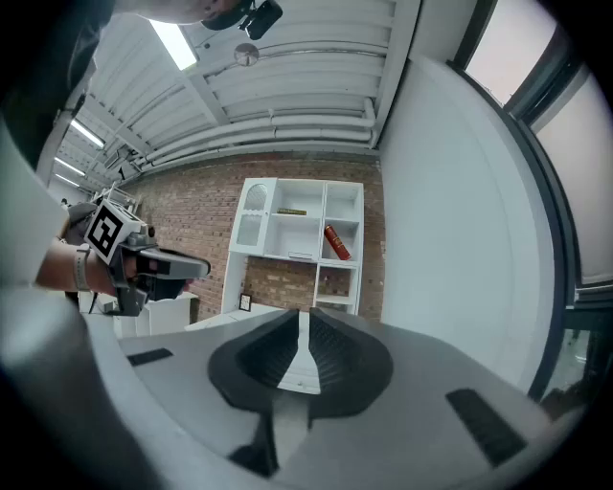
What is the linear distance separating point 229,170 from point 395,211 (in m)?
1.90

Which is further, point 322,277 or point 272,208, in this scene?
point 322,277

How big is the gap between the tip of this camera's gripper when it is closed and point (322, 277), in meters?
1.19

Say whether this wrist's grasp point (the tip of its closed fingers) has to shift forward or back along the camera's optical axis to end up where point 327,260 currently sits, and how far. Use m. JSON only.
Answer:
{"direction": "forward", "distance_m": 0.875}

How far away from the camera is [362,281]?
121.0cm

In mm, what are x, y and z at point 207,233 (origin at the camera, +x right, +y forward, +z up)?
(-1125, 1460, 68)

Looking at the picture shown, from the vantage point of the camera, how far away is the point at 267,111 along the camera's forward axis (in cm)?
134.5

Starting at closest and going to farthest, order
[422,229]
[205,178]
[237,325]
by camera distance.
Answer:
[237,325] < [422,229] < [205,178]

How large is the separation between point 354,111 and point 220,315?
2317mm

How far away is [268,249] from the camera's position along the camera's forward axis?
3.675 feet

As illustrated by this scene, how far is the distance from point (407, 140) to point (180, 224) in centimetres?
255.9

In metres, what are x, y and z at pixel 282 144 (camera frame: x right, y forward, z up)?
(-0.271, 1.423, 1.062)

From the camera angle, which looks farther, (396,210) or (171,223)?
(171,223)

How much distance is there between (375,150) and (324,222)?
1205 millimetres

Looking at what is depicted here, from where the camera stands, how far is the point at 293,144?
1417 millimetres

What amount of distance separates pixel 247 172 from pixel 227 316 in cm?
151.8

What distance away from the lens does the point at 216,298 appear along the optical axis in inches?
51.39

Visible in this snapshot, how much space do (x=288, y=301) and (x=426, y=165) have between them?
4.768 feet

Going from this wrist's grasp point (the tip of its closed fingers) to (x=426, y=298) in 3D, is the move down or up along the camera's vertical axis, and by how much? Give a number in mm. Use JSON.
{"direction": "down", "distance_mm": 261}

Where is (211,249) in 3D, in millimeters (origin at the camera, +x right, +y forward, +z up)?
(-1042, 1419, -102)

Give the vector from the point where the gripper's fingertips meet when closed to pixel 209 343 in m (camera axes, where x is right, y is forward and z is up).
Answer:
(-0.037, -0.056, 0.006)

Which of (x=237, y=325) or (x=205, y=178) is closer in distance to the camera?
(x=237, y=325)

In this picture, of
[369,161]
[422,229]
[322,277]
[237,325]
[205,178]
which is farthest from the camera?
[205,178]

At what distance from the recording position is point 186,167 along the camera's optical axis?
5.743 ft

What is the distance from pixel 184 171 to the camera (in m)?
1.73

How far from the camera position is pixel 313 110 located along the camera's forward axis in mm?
1277

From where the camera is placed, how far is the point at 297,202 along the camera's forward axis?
1.34 meters
